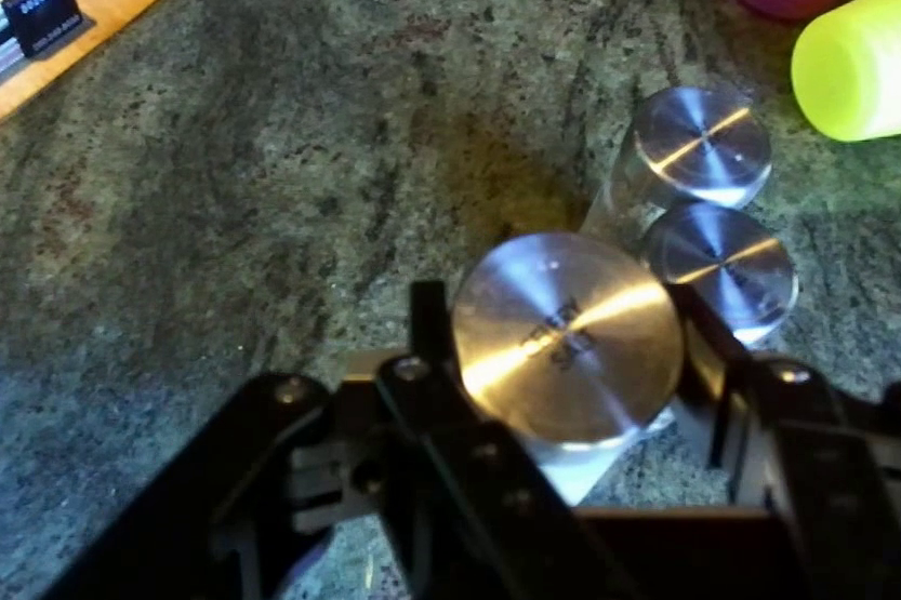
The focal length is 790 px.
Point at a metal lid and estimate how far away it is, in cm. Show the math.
Location: (707, 250)
Edges: (664, 215), (788, 312)
Span in pixels = √((788 - 664)² + (312 - 215)²) = 157 px
Physical span ≈ 4.2 cm
Distance from the camera = focal length · physical span / span in pixels = 790 · 4.2 / 157 = 21.1 cm
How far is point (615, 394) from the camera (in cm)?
13.8
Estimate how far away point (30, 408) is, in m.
0.278
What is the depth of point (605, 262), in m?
0.153
